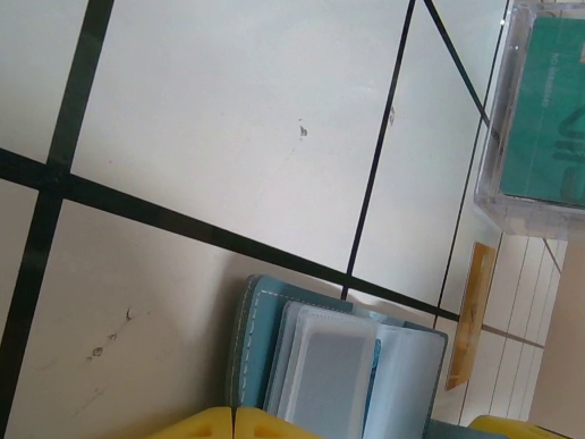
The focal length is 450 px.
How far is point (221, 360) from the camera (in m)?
0.103
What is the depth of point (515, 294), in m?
0.366
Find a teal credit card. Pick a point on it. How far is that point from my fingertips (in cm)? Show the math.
Where the fingertips would meet: at (233, 431), depth ≈ 9.4 cm
Teal credit card: at (548, 166), depth ≈ 22.2 cm
Forward = object depth - fingertip depth = 22.2 - 9.4 = 12.8 cm
Right of the fingertips ≈ 15.9 cm
Down from the fingertips ≈ -8.5 cm
Straight-line distance = √(forward² + right² + down²) = √(12.8² + 15.9² + (-8.5)²) = 22.1 cm
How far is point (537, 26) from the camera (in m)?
0.227
